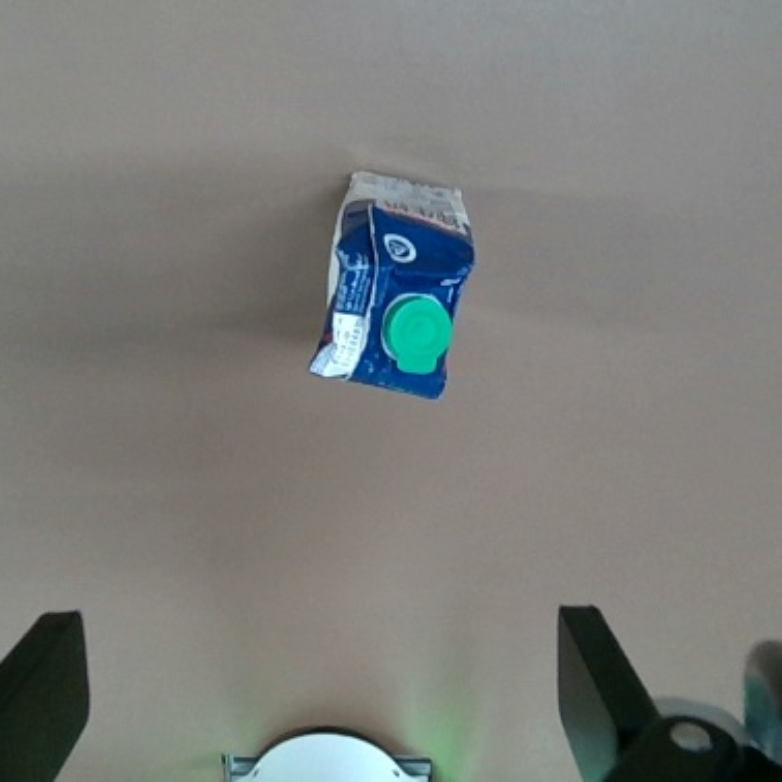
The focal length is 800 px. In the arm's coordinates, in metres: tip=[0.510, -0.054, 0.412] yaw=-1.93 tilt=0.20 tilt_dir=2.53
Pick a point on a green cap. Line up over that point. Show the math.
Green cap: pixel (394, 313)
Spot straight below the gripper: (371, 314)
Offset right in the picture ≈ 0.011 m
Offset up in the picture ≈ 0.000 m
Picture right, in the arm's axes = (cos(yaw), sin(yaw)) = (cos(-1.93), sin(-1.93)) = (-0.352, -0.936)
Picture up, in the arm's axes = (-sin(yaw), cos(yaw)) = (0.936, -0.352)
Move = offset right · picture right + offset up · picture up = 0.011 · (-0.352, -0.936) + 0.000 · (0.936, -0.352) = (-0.004, -0.010) m
Target = tip + move = (0.510, -0.054) + (-0.004, -0.010) = (0.506, -0.064) m
Length of the move = √((-0.004)² + (-0.010)²) = 0.011 m
Lined up before moving (within 0.02 m)? 0.011 < 0.02, so yes
